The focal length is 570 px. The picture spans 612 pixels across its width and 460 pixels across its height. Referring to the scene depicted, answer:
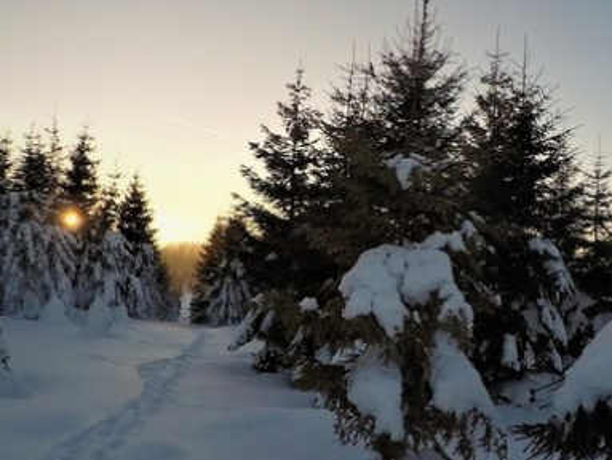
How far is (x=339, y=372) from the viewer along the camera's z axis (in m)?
7.56

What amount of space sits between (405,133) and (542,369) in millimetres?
7146

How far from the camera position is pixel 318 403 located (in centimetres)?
1446

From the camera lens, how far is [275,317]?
1740 cm

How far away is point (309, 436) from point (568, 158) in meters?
9.57

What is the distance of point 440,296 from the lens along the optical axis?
6.58m

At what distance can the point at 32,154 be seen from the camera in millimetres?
44086

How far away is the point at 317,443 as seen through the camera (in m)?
10.3

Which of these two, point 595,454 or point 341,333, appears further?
point 341,333

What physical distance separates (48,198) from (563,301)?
1380 inches

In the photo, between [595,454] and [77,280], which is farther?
[77,280]

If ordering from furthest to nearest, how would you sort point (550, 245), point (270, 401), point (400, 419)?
point (270, 401) > point (550, 245) > point (400, 419)

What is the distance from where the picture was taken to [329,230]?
7.74m

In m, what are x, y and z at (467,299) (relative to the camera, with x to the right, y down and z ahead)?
(2.24, 0.96, 7.45)

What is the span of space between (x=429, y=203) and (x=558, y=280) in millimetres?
7016

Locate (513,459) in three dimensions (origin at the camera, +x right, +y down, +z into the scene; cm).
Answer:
(396, 435, 1004)

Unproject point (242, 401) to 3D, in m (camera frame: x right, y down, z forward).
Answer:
(-1.41, 4.50, 15.48)

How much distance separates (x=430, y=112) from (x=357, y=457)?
8.21 m

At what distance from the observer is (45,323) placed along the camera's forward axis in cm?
3081

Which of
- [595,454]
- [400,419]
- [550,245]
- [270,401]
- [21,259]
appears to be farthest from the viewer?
[21,259]

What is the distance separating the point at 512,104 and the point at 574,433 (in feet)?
35.6

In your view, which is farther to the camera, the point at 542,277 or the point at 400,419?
the point at 542,277

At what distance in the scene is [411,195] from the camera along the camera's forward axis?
709 centimetres
